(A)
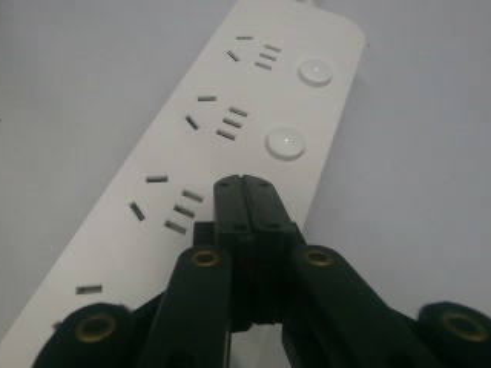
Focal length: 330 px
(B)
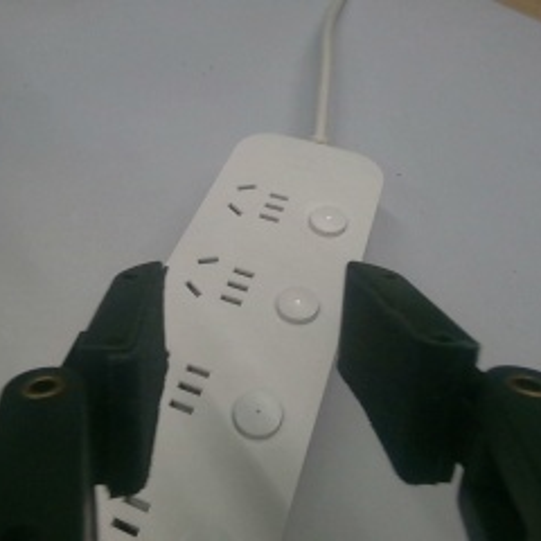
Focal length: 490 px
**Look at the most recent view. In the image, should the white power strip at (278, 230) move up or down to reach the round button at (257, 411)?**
down

